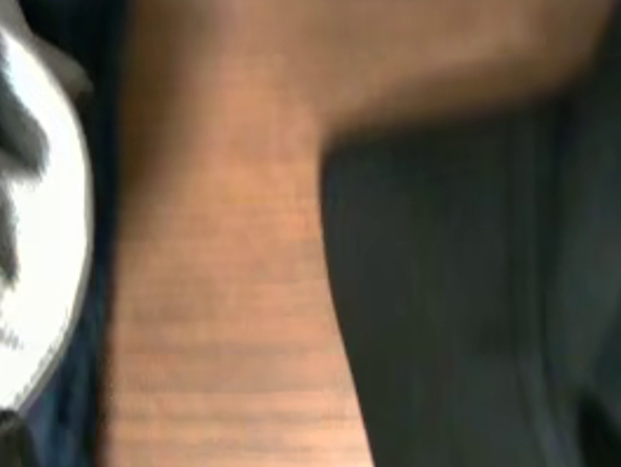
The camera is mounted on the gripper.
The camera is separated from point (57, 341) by 7.8 in.
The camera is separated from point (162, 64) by 10.1 in.
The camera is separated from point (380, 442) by 9.4 in.
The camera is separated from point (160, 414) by 10.1 in.
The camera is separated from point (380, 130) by 9.4 in.
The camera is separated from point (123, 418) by 10.2 in.
